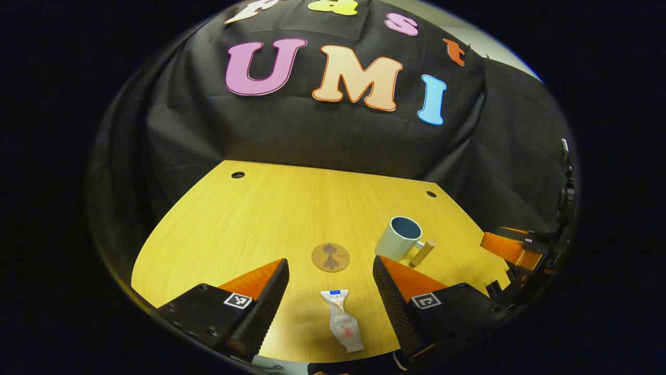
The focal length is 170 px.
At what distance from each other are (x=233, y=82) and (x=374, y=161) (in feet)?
2.275

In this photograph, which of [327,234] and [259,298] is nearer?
[259,298]

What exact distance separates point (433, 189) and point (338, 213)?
524 mm

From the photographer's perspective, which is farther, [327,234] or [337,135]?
[337,135]

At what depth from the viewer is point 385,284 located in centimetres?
10.3

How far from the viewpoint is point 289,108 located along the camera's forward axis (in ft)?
1.699

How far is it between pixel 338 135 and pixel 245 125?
368mm

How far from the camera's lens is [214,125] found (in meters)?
0.494

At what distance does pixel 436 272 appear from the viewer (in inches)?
11.01

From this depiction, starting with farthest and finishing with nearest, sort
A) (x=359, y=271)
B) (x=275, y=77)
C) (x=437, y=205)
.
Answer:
1. (x=437, y=205)
2. (x=275, y=77)
3. (x=359, y=271)

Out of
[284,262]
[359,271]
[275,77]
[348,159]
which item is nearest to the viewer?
[284,262]

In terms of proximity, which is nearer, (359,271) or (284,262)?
(284,262)

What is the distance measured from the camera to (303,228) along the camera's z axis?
37.4 centimetres

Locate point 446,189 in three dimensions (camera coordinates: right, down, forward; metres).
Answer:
(0.619, -0.014, 0.760)

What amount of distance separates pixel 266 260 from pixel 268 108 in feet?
1.844

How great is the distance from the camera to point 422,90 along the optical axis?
0.483 metres

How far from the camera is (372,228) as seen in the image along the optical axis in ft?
1.355

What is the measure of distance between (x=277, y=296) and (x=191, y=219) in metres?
0.383

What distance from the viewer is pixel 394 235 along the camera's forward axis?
0.915 ft

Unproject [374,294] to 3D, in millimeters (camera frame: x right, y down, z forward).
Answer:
(77, 216, 246)

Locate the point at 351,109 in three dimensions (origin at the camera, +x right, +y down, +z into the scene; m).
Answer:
(0.066, -0.340, 0.540)

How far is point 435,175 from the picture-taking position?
0.727 m

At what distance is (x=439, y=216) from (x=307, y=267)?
458 mm
